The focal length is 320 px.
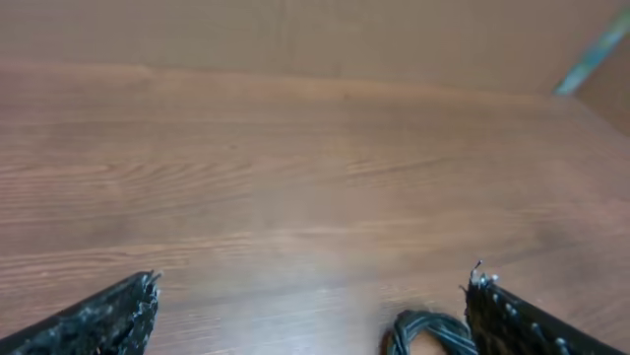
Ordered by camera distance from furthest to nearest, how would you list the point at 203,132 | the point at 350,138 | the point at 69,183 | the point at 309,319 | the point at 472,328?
1. the point at 350,138
2. the point at 203,132
3. the point at 69,183
4. the point at 309,319
5. the point at 472,328

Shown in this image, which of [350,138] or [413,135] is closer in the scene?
[350,138]

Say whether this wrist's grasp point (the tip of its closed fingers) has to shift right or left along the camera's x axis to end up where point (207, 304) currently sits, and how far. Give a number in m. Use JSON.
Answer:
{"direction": "left", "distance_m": 0.106}

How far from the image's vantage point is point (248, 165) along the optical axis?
45.3cm

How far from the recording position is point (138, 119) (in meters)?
0.466

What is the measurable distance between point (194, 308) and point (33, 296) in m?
0.139

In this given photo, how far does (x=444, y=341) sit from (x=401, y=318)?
0.049 metres

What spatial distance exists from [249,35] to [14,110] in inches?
14.44

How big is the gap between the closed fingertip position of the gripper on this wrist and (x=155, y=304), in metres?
0.048

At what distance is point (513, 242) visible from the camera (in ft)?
1.530

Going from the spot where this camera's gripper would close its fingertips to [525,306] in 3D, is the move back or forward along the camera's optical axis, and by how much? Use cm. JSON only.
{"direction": "back", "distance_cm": 2.2}

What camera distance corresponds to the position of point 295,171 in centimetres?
46.7

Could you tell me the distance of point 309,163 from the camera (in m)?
0.483

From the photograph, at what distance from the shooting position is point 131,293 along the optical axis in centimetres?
8.2

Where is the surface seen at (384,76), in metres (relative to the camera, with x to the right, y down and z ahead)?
(0.155, -0.230, 0.725)

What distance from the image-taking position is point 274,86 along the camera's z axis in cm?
60.8

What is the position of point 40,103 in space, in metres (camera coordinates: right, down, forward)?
(-0.388, -0.106, 0.447)

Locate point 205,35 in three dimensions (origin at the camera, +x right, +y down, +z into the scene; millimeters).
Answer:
(-196, -253, 563)

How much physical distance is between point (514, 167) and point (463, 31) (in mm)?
316

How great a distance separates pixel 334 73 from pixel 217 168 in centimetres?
37.0

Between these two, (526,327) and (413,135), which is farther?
(413,135)

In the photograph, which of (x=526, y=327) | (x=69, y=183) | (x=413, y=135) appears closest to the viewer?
(x=526, y=327)

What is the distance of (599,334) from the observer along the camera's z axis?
390mm

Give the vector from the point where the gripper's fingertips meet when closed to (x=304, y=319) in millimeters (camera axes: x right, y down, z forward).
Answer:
(-11, 110, 230)

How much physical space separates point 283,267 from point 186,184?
0.164 m

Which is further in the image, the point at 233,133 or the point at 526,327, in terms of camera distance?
the point at 233,133

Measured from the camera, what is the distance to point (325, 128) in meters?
0.551
